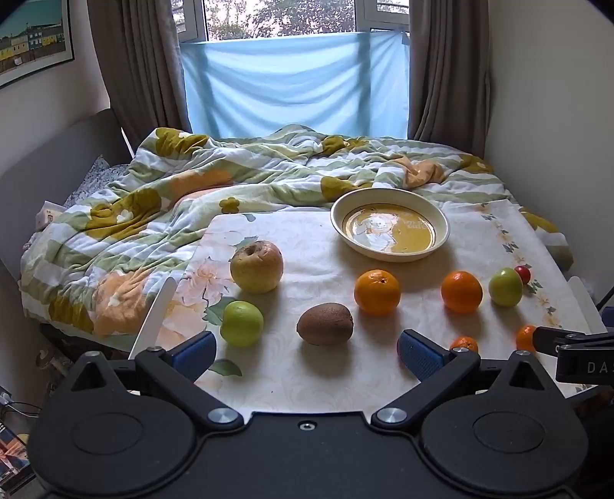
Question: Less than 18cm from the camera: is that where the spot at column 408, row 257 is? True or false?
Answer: False.

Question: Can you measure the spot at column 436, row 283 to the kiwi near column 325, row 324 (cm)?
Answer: 18.2cm.

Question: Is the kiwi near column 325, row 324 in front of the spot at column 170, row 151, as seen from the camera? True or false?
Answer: True.

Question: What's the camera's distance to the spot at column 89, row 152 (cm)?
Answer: 103.3cm.

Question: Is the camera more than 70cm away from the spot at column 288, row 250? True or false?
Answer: False.

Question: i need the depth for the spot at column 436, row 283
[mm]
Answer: 372mm.

